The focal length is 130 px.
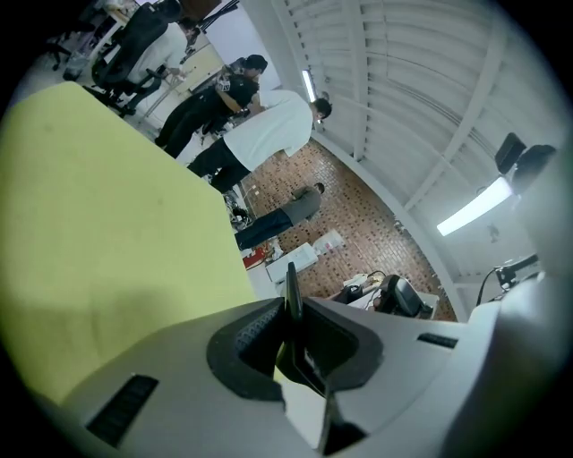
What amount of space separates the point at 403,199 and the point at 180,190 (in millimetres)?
3047

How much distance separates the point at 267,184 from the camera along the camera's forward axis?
10.386ft

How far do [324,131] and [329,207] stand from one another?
2.46 m

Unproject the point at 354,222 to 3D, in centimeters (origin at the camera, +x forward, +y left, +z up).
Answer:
(227.9, -114.3, 15.0)

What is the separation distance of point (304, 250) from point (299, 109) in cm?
178.3

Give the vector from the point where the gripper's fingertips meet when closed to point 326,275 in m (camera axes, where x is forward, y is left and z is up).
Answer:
(2.056, -0.602, -0.692)

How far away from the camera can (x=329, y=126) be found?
2.90m

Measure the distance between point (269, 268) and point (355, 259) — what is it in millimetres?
1432

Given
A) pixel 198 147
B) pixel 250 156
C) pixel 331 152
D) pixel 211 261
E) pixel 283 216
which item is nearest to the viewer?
pixel 211 261

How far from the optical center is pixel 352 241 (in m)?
2.19

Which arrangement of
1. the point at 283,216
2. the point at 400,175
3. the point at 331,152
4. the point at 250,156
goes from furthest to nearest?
the point at 331,152 → the point at 400,175 → the point at 283,216 → the point at 250,156

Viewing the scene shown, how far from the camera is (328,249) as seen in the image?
2.09 metres

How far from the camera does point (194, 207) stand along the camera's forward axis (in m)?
0.30

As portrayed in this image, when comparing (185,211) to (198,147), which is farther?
(198,147)

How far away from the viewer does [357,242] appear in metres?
2.15

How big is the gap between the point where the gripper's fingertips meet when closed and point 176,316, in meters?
0.17

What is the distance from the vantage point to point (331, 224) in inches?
94.44

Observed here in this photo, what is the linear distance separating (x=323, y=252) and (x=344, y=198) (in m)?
1.16

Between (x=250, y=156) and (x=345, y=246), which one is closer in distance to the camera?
(x=250, y=156)

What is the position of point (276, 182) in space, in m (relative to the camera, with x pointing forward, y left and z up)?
(3.106, 0.326, 1.162)

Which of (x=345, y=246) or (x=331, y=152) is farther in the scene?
(x=331, y=152)

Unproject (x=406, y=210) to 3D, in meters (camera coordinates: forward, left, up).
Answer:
(2.012, -2.114, 0.367)

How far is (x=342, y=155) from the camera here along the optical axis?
2.79 metres

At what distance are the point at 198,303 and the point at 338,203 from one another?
8.598 ft

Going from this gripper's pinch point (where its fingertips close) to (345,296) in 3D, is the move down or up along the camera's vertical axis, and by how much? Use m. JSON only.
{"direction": "down", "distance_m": 0.695}

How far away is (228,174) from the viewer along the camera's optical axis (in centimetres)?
98.4

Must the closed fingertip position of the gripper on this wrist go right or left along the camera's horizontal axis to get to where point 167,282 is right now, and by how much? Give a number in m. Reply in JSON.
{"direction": "left", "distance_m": 0.184}
